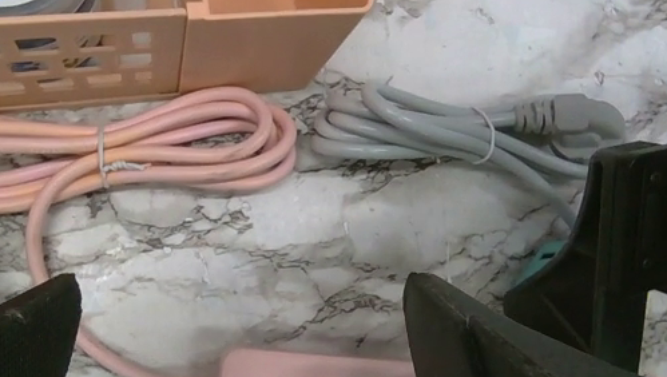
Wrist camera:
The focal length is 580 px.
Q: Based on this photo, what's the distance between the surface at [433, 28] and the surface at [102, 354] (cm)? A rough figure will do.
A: 24 cm
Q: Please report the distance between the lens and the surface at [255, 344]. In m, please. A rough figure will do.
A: Its depth is about 0.27 m.
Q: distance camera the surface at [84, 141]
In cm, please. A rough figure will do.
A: It's about 24 cm away.
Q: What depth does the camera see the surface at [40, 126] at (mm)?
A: 238 mm from the camera.
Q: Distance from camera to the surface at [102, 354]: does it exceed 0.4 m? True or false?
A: False.
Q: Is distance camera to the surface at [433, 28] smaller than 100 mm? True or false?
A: False.
